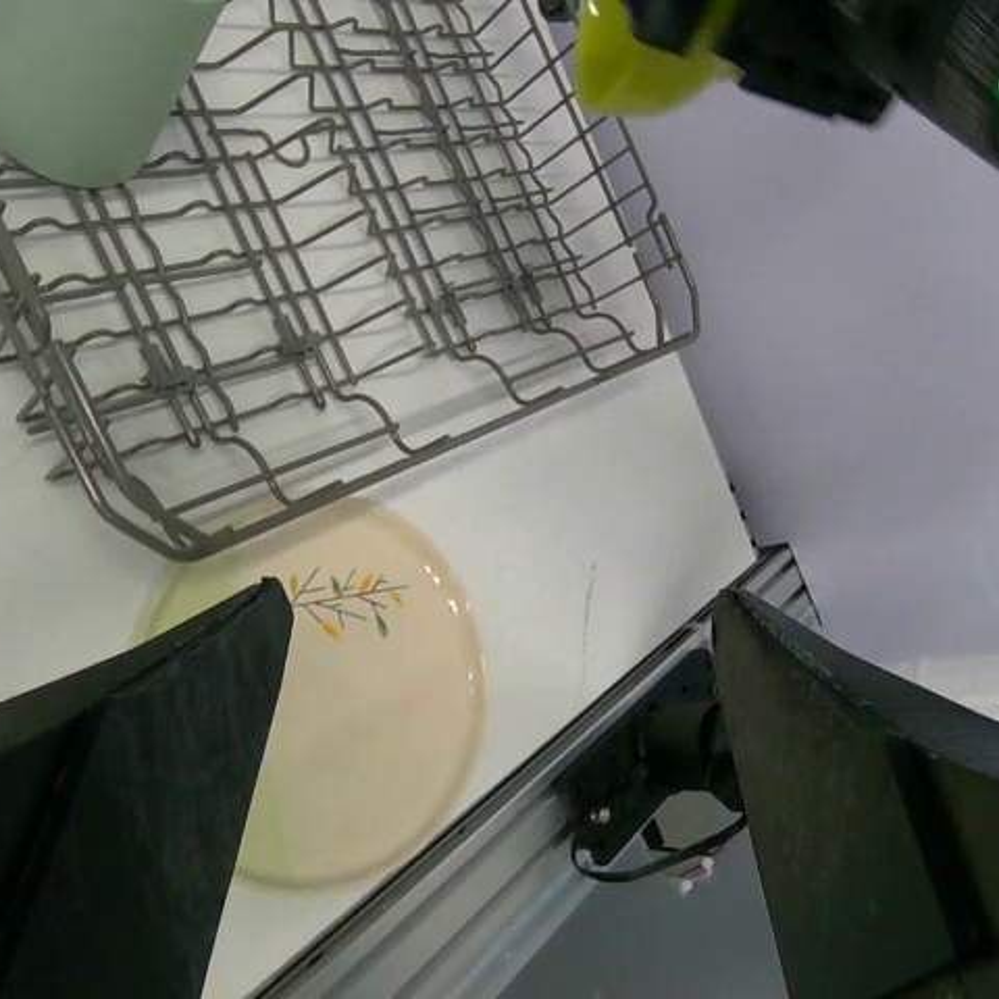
Question: Quick one: depth of the dish rack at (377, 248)?
Answer: 53.7 centimeters

Question: For alignment with the dish rack, would you move the gripper left or right?
Answer: left

Question: Give the lateral move that would center the gripper on the pale mint-green cup.
Answer: 19.6 centimeters left

